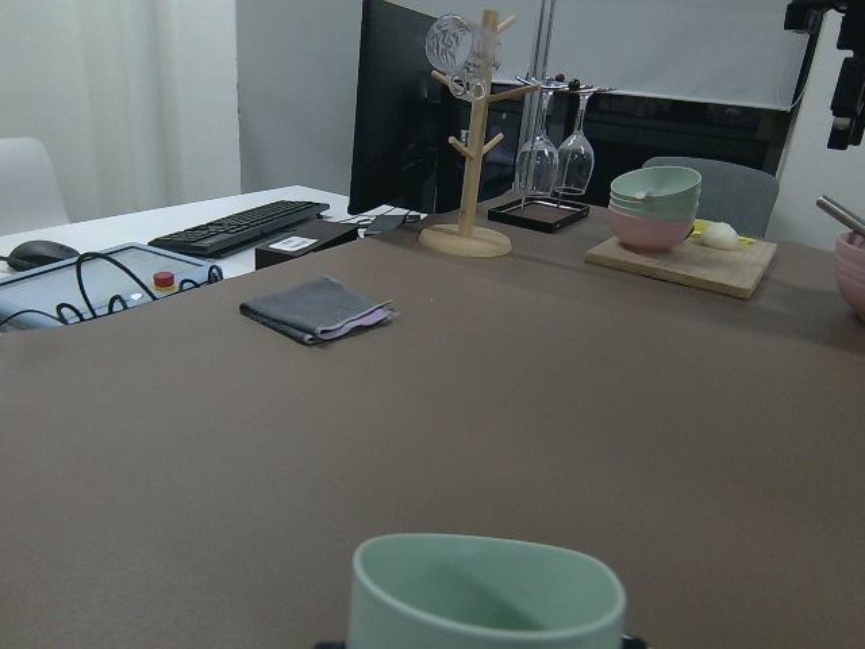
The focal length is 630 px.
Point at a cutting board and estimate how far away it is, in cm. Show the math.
Pixel: (695, 264)
Edge pixels: (592, 263), (765, 270)
Size in the image = √((765 − 592)² + (270 − 263)²) = 173 px
Real size ≈ 25.9 cm
Distance from the camera = focal length × real size / size in the image = 630 × 25.9 / 173 = 94.3 cm
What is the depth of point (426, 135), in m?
1.19
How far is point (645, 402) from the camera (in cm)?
56.9
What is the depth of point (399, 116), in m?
1.07
